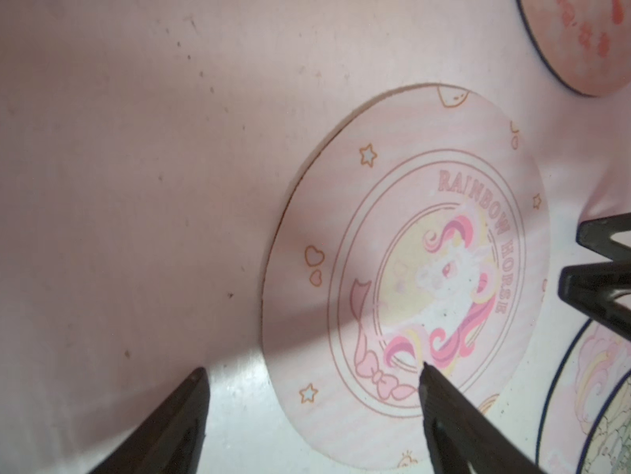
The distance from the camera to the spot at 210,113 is 3.3 inches.
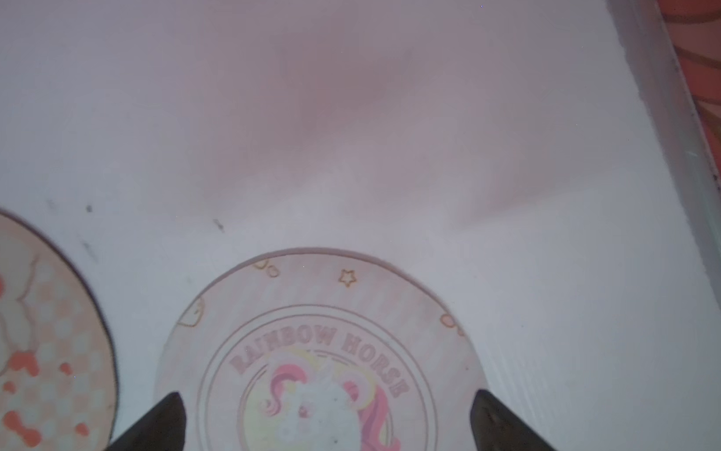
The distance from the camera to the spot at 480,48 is 5.7 inches.
